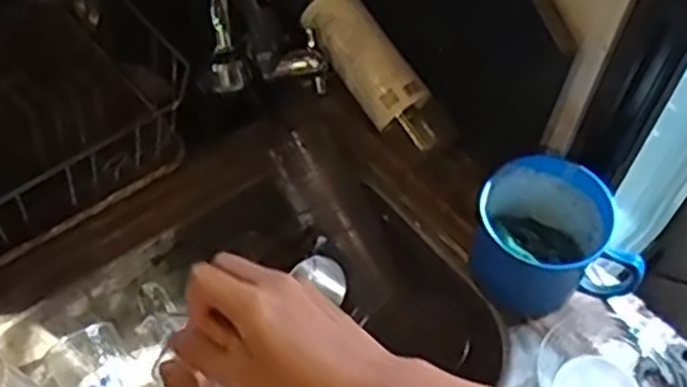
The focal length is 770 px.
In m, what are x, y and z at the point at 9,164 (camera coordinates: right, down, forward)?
(-0.301, -0.026, 0.706)

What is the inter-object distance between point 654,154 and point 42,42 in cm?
95.5

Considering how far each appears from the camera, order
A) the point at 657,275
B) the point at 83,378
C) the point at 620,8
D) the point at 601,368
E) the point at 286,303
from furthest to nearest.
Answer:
the point at 657,275 > the point at 83,378 > the point at 601,368 > the point at 620,8 > the point at 286,303

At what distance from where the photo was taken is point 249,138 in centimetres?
79.7

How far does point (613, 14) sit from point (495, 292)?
27.3 cm

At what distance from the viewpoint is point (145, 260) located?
2.451 ft

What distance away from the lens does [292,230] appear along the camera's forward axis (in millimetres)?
779

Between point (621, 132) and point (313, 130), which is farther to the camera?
point (313, 130)

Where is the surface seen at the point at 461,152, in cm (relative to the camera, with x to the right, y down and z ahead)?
(11.9, -4.1, 77.5)

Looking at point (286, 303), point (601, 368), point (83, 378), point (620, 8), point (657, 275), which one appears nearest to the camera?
point (286, 303)

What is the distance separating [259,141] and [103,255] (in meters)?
0.19

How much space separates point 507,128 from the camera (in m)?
0.74

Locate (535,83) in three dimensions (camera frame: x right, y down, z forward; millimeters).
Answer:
(174, -100, 701)

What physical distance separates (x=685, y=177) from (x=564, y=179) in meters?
0.71

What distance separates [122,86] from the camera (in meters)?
0.80

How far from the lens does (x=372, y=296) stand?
2.461 feet

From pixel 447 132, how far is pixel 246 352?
15.10 inches

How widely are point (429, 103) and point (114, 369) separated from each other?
0.40 m

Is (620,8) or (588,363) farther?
(588,363)

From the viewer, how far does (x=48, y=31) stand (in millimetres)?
828

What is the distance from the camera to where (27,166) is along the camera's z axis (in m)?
0.71

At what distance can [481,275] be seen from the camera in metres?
0.73

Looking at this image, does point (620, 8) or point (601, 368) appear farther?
point (601, 368)
